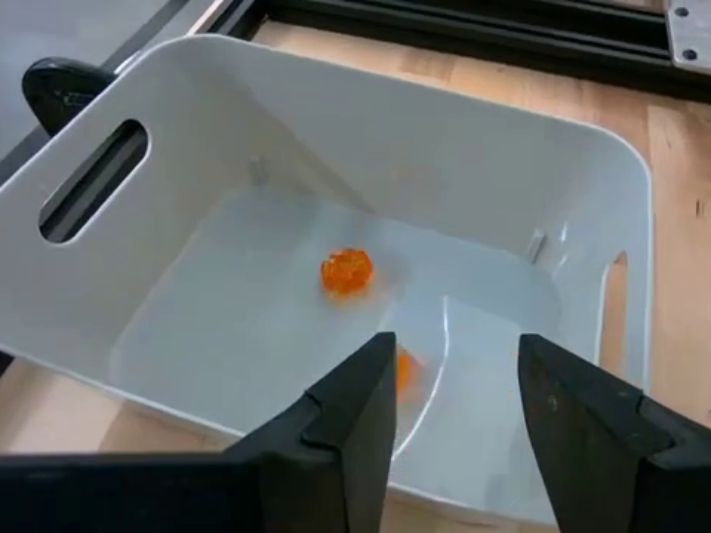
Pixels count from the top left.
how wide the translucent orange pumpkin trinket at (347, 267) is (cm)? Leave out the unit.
2.3
